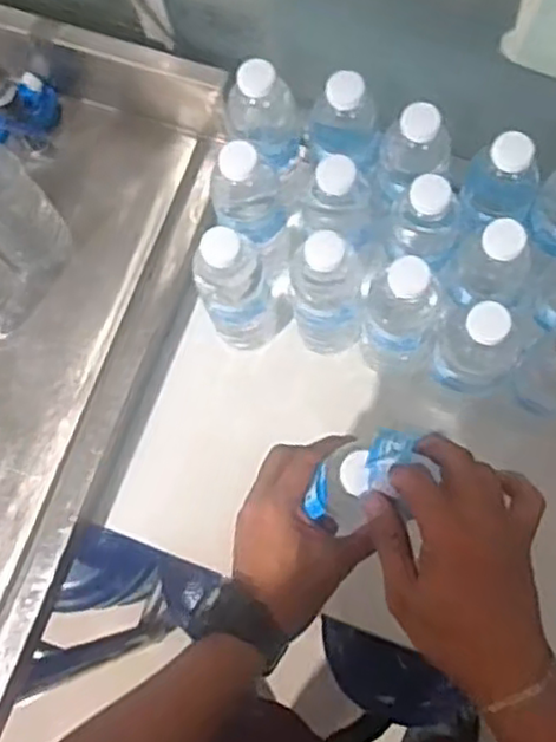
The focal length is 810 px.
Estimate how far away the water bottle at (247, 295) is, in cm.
71.3
